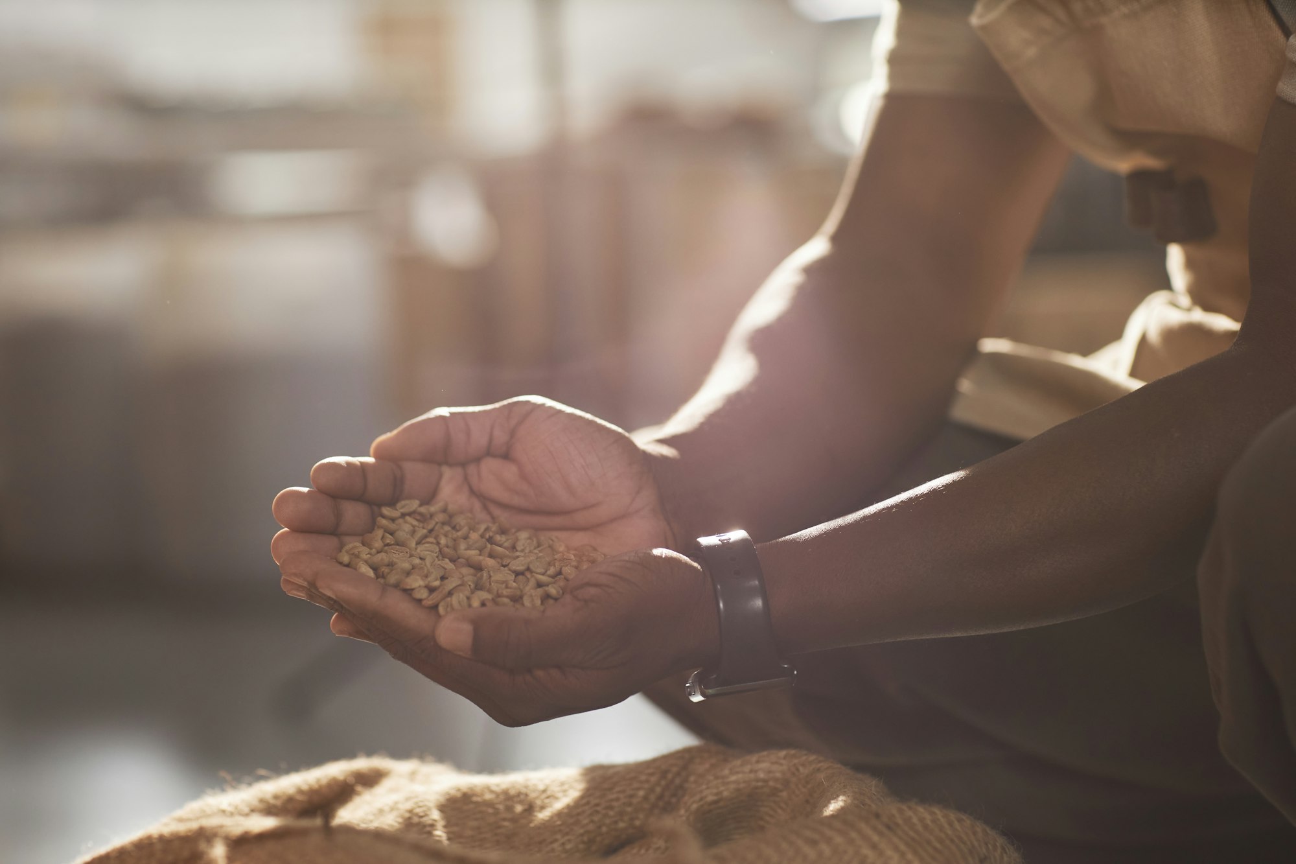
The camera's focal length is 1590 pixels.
**Question:** Give me the direct distance from the wristwatch @ (x=739, y=621) to the burlap sack @ (x=562, y=817).
**Answer:** roughly 134 millimetres

**Question:** Which one is more distant from the lens: the wristwatch @ (x=739, y=621) or point (x=1230, y=278)?
**Answer:** point (x=1230, y=278)

**Question:** Estimate depth: the burlap sack @ (x=562, y=817).
**Answer:** roughly 693 millimetres

**Question:** Distance of point (x=934, y=616) from the lens?
**Answer:** roughly 635 millimetres

**Question:** What distance separates point (x=1234, y=12) from the camera?
**Answer:** roughly 664 millimetres

**Question:** Distance of point (x=1228, y=54) from the lens?
**Answer:** roughly 674 millimetres

